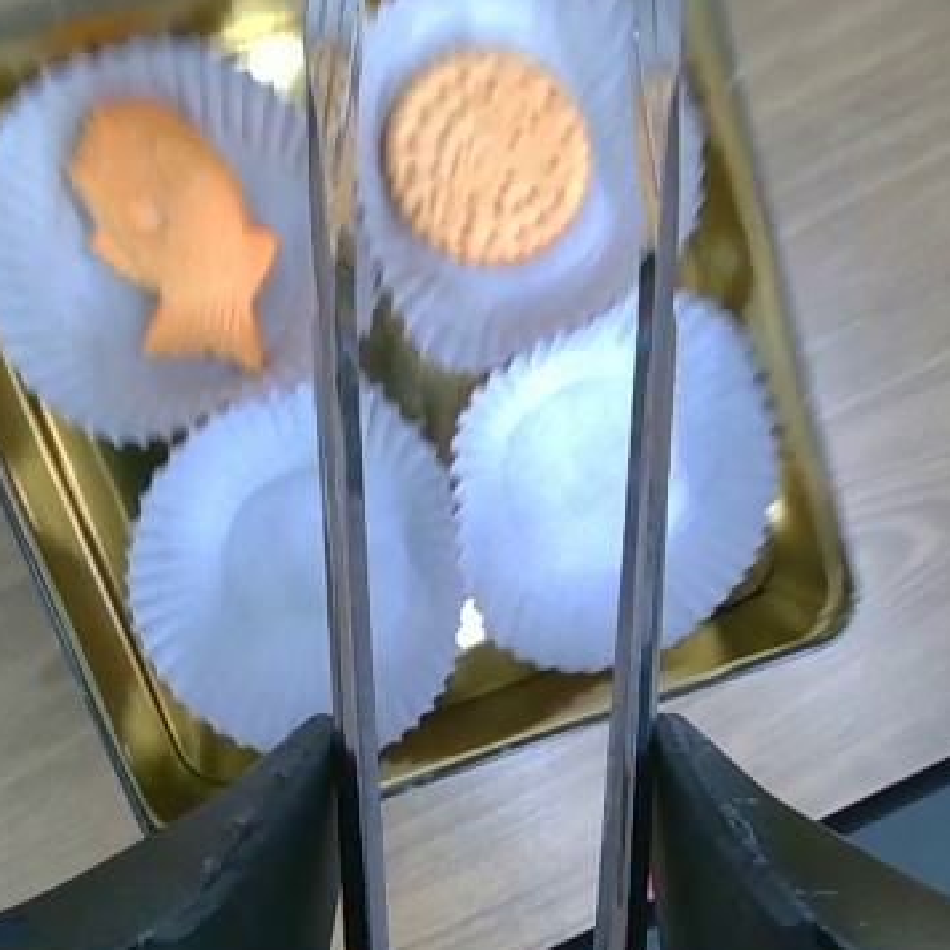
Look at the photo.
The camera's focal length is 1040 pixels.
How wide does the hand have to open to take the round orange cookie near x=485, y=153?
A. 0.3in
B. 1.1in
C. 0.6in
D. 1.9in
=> D
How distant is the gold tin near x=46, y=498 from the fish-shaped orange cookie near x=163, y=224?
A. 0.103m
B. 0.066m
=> B
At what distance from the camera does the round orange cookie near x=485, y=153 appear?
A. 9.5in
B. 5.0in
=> A
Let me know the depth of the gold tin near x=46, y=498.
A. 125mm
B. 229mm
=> B
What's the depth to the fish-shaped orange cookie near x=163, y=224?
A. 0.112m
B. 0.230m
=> B
